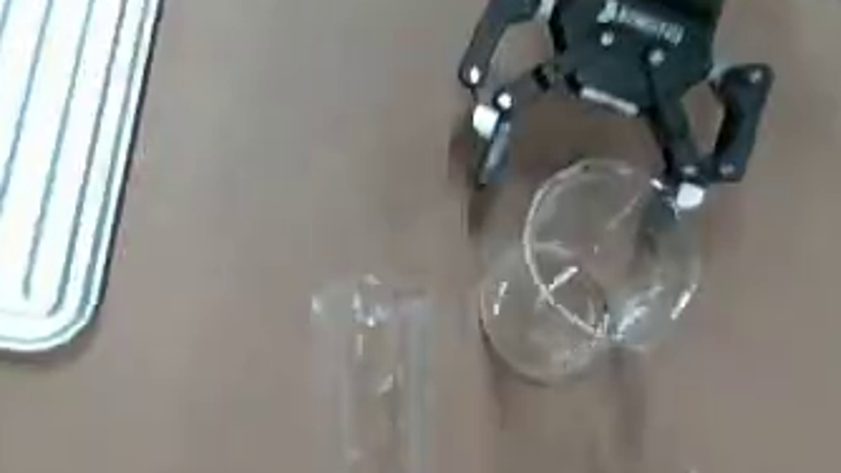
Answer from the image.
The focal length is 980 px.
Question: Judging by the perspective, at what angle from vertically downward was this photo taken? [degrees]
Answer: 24 deg

